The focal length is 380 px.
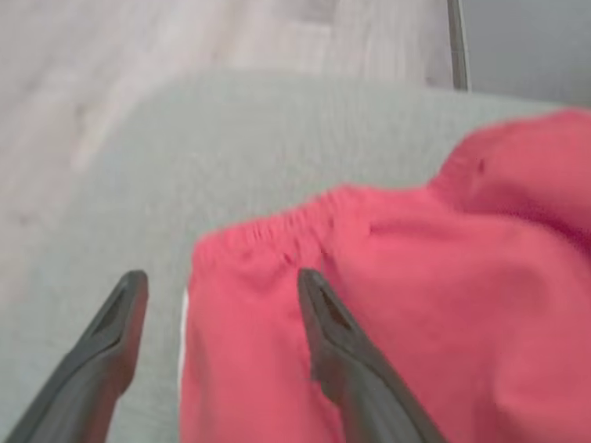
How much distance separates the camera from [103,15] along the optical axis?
1066 millimetres

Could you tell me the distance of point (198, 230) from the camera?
0.216m

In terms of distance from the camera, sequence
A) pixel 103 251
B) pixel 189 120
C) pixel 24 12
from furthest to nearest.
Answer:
pixel 24 12, pixel 189 120, pixel 103 251

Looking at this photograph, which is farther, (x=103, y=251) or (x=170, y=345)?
(x=103, y=251)

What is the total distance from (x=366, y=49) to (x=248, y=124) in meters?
0.904

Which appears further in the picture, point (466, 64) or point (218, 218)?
point (466, 64)

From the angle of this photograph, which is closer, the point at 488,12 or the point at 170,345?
the point at 170,345

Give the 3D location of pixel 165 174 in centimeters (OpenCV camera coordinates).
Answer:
(-8.5, -3.2, 24.3)

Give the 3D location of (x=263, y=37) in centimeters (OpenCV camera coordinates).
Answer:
(-8.9, -49.3, 106.3)

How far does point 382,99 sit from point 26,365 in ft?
0.961

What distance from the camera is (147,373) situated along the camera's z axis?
6.47 inches

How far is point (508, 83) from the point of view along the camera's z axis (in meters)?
0.592

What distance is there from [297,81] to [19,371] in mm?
278

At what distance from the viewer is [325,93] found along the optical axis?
0.311 metres

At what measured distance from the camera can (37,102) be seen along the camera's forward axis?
2.685ft

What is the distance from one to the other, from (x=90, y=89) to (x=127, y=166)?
2.563 feet

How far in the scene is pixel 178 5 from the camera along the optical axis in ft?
3.694

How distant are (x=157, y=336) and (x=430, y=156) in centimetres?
20.5

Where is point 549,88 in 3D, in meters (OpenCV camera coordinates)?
(0.295, -0.156, 0.516)

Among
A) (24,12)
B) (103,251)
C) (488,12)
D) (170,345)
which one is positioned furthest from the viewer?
(24,12)

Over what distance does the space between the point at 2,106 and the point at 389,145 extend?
0.931 m

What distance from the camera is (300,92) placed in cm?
30.8

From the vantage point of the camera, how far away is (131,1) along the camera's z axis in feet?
3.693
